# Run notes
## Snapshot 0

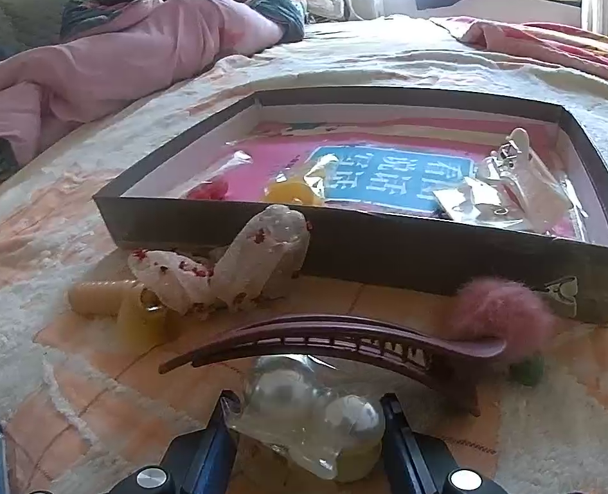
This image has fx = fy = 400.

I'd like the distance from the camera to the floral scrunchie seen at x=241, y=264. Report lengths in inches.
5.6

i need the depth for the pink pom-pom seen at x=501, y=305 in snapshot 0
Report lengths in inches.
4.7

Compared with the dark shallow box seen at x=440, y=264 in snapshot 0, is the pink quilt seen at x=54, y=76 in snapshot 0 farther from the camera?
Yes.

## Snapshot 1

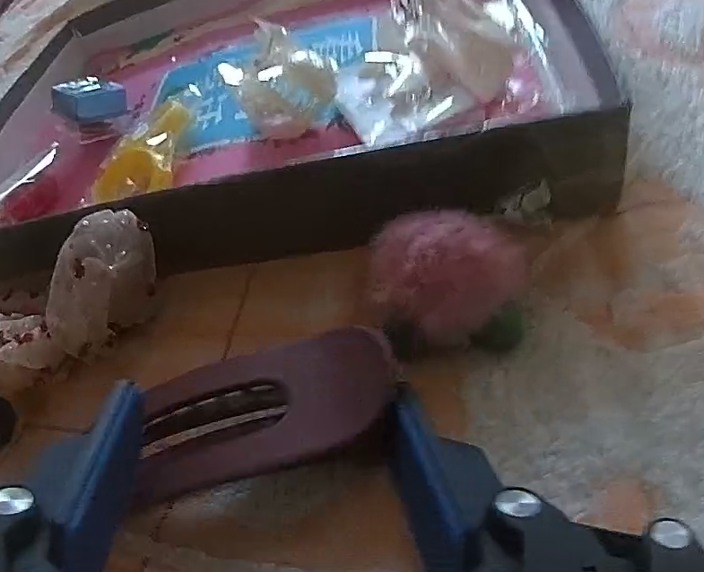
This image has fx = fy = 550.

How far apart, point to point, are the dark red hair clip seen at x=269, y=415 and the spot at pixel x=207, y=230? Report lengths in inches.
2.9

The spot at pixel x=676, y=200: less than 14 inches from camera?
Yes.

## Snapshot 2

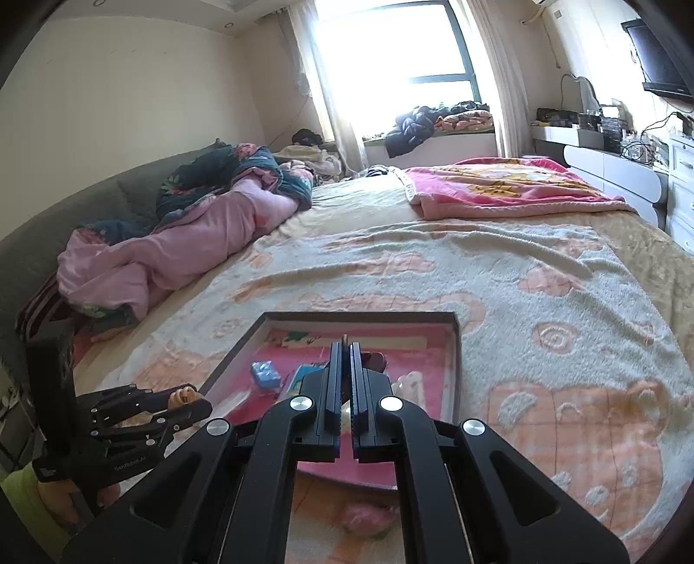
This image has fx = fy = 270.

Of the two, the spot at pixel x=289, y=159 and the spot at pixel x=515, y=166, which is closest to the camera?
spot at pixel x=515, y=166

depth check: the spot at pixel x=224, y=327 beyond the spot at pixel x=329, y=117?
No.

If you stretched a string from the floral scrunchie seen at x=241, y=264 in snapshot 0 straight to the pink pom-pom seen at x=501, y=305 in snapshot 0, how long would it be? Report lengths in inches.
3.6

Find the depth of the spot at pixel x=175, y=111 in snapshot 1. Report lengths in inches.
9.0

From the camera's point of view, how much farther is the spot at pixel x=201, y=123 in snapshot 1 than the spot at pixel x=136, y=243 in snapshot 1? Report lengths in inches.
3.7

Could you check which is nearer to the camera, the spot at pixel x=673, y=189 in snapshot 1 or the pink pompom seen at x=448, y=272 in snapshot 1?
pink pompom seen at x=448, y=272 in snapshot 1

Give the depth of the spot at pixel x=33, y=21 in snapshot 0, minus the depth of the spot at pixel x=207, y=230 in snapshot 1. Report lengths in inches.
34.8

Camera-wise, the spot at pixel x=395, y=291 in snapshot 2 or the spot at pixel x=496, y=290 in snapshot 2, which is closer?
spot at pixel x=496, y=290 in snapshot 2

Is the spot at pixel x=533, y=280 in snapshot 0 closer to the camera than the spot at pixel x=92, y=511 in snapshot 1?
No.

